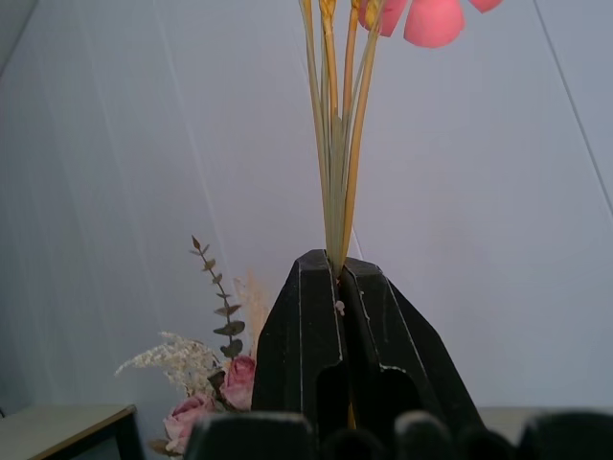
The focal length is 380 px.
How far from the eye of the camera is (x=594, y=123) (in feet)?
1.525

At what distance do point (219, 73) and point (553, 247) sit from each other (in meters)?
0.701

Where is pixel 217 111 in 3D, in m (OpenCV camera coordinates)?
(-0.184, -0.259, 0.826)

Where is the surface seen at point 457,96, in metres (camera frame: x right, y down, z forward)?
(0.235, -0.202, 0.568)

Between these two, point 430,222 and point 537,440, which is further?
point 430,222

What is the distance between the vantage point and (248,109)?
30.60 inches

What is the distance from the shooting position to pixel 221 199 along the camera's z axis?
85.6cm

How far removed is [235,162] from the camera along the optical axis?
0.819 meters

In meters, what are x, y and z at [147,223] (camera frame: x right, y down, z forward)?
(-0.418, -0.016, 1.018)

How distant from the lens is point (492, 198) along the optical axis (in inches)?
22.48

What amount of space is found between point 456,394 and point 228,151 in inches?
31.95

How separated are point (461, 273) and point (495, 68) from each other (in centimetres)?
31.2

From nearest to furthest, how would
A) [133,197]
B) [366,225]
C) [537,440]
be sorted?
[537,440], [366,225], [133,197]

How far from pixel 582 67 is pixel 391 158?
0.277 metres

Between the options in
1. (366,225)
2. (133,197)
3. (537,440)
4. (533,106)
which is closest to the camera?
(537,440)

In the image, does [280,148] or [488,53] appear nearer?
[488,53]

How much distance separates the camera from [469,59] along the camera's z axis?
551 millimetres

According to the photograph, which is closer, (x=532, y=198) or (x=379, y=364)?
(x=379, y=364)

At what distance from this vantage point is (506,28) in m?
0.523

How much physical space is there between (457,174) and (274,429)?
606 millimetres

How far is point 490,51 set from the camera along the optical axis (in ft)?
1.756

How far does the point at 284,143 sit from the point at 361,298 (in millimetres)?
689

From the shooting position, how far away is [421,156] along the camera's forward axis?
0.613 metres
